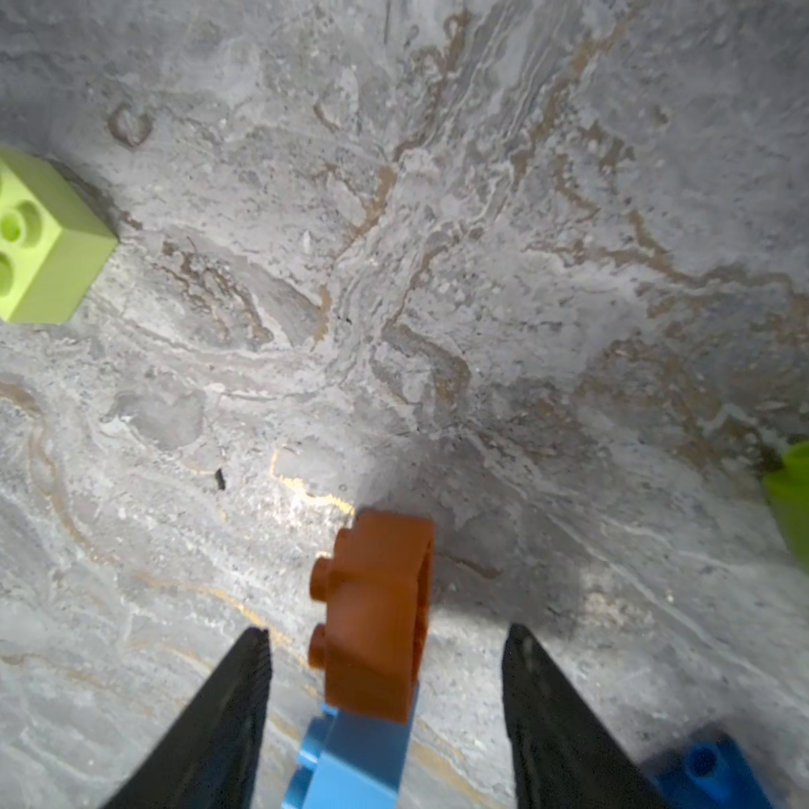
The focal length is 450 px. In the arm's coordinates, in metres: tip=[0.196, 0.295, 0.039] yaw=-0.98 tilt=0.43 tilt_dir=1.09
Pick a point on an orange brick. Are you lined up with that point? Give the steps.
Orange brick: pixel (376, 615)
Going straight down, the gripper lands at: (393, 650)
Gap right in the picture ≈ -0.004 m
Gap up in the picture ≈ 0.007 m
Picture right, in the arm's axes = (cos(yaw), sin(yaw)) = (cos(-0.98), sin(-0.98)) = (0.557, -0.830)
Picture up, in the arm's axes = (-sin(yaw), cos(yaw)) = (0.830, 0.557)
Move = gap right × picture right + gap up × picture up = -0.004 × (0.557, -0.830) + 0.007 × (0.830, 0.557) = (0.004, 0.007) m
Goal = tip + move = (0.196, 0.295) + (0.004, 0.007) = (0.200, 0.302) m
Distance to move = √(0.004² + 0.007²) = 0.008 m
Lined up (within 0.02 m)? 0.008 < 0.02, so yes
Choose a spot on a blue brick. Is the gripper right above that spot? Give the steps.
Blue brick: pixel (357, 762)
Going straight down, the gripper lands at: (393, 650)
Gap right in the picture ≈ -0.009 m
Gap up in the picture ≈ -0.028 m
Picture right, in the arm's axes = (cos(yaw), sin(yaw)) = (cos(-0.98), sin(-0.98)) = (0.557, -0.830)
Picture up, in the arm's axes = (-sin(yaw), cos(yaw)) = (0.830, 0.557)
Move = gap right × picture right + gap up × picture up = -0.009 × (0.557, -0.830) + (-0.028) × (0.830, 0.557) = (-0.028, -0.008) m
Goal = tip + move = (0.196, 0.295) + (-0.028, -0.008) = (0.168, 0.287) m
Distance to move = √((-0.028)² + (-0.008)²) = 0.029 m
Lined up (within 0.02 m)? 0.029 ≥ 0.02, so no
